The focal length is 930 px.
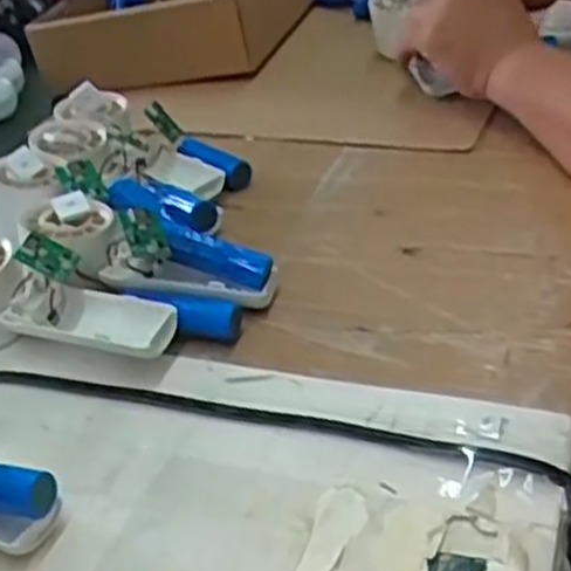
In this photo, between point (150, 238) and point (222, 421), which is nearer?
point (222, 421)

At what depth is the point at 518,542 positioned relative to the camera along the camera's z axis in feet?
1.269

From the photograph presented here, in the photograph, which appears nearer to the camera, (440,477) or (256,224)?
(440,477)

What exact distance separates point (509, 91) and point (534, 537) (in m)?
0.416

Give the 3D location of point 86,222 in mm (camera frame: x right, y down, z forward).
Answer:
(-122, -38, 563)

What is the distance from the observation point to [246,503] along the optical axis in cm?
42.4

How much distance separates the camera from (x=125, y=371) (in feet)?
1.717

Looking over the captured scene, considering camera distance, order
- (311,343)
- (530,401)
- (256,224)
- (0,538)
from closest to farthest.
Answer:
(0,538), (530,401), (311,343), (256,224)

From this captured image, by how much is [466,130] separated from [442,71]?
66 mm

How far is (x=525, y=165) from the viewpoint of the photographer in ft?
2.294

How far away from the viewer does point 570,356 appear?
0.492 metres

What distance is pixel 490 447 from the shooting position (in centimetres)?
43.1

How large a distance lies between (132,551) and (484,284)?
269 millimetres

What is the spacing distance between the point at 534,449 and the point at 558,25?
589 millimetres

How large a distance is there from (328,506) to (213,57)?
1.905 ft

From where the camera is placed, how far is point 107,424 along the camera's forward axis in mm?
480

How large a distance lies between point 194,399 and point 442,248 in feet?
0.659

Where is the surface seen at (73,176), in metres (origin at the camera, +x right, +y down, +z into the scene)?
(-0.141, -0.072, 0.612)

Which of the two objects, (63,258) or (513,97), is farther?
(513,97)

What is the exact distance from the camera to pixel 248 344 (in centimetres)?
52.7

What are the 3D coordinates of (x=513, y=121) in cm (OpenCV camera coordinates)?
(17.6, -12.7, 74.9)

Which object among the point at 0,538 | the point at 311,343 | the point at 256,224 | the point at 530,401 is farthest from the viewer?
the point at 256,224

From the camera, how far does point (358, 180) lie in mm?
694
